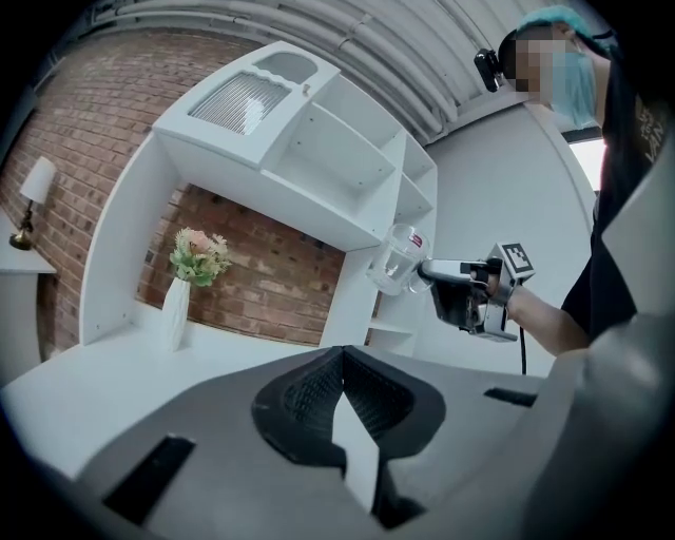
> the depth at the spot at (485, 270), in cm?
19.2
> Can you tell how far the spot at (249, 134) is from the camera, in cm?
26.4
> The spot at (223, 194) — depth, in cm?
44.2
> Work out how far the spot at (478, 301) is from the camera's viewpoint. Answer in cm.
19.9
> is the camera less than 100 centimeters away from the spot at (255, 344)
yes
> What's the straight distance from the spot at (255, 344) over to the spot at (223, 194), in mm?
531
